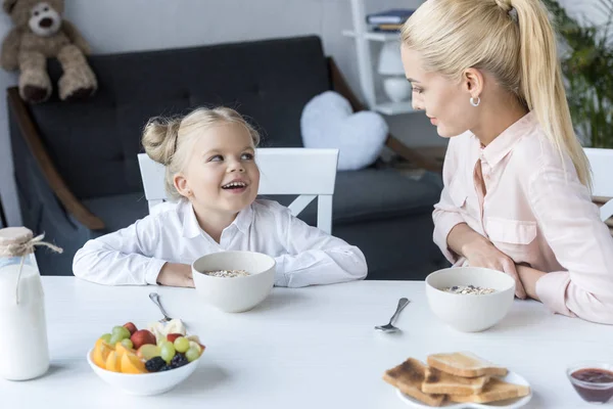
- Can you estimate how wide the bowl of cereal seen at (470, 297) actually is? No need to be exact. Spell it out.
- Fourteen centimetres.
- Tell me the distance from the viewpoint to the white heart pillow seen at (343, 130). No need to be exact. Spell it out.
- Four hundred twenty-three centimetres.
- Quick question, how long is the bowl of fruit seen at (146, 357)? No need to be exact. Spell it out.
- Seventeen centimetres.
